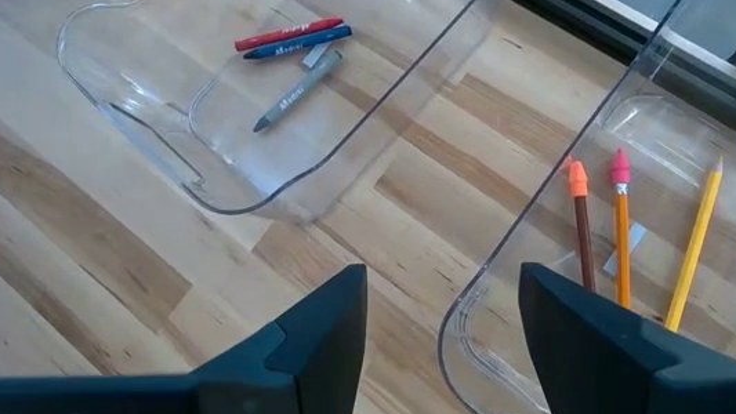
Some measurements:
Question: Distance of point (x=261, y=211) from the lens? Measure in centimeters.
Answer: 34 centimeters

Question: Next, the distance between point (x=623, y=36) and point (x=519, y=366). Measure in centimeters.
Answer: 24 centimeters

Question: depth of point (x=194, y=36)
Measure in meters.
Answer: 0.39 meters

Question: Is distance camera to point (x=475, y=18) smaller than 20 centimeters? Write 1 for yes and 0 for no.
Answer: 0

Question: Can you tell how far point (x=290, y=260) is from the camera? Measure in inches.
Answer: 13 inches

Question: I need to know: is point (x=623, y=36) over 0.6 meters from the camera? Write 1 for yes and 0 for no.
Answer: 0

